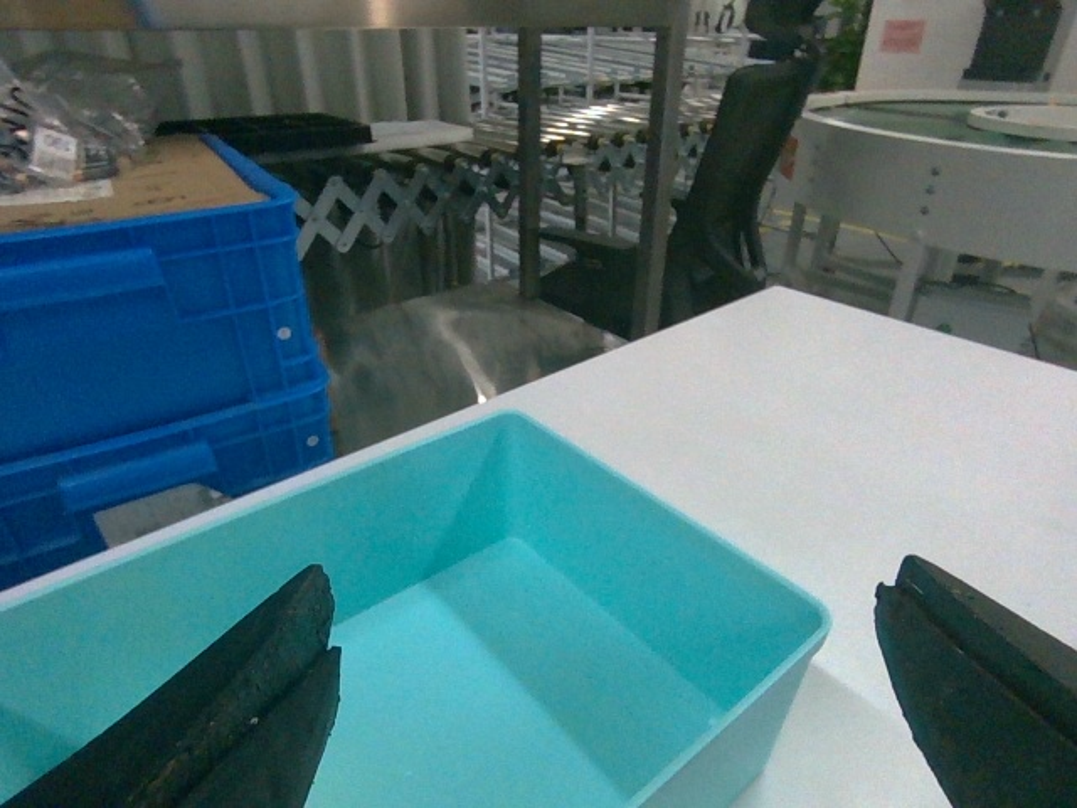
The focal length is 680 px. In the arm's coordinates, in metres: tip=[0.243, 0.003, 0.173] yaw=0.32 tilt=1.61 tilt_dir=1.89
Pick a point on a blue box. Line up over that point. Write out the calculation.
Blue box: pixel (556, 623)
Where the gripper would land: below the image
Error right in the image ~ -0.008 m
Error up in the image ~ 0.228 m
Image right, in the arm's axes = (cos(yaw), sin(yaw)) = (cos(0.32), sin(0.32)) = (0.949, 0.315)
Image up, in the arm's axes = (-sin(yaw), cos(yaw)) = (-0.315, 0.949)
Move = error right * image right + error up * image up = -0.008 * (0.949, 0.315) + 0.228 * (-0.315, 0.949) = (-0.079, 0.214) m
Goal = tip + move = (0.243, 0.003) + (-0.079, 0.214) = (0.164, 0.217) m
Length of the move = sqrt((-0.079)**2 + 0.214**2) = 0.228 m
Lined up already (within 0.02 m)? 0.228 >= 0.02, so no
